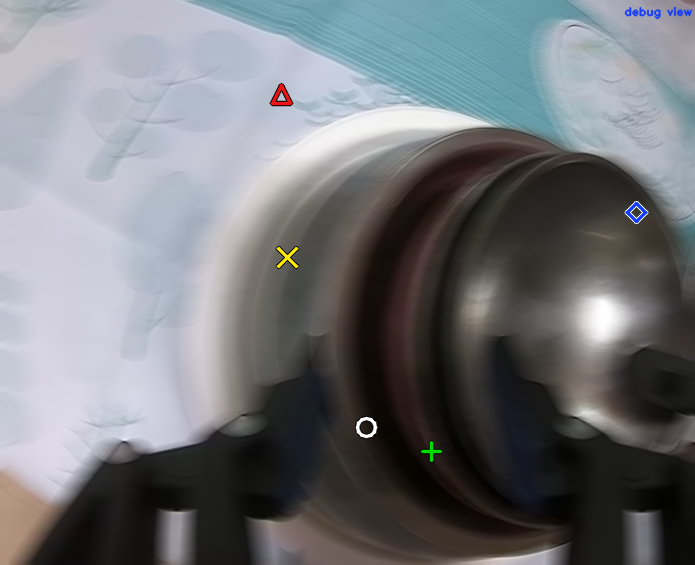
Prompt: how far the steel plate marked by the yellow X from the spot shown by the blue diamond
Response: 129 millimeters.

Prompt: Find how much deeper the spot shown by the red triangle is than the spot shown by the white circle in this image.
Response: 82 millimeters.

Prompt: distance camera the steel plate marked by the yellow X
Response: 158 millimeters.

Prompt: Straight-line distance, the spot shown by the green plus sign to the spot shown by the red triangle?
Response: 171 millimeters.

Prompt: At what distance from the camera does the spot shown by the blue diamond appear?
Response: 117 millimeters.

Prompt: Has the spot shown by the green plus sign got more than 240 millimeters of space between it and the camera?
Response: Nope.

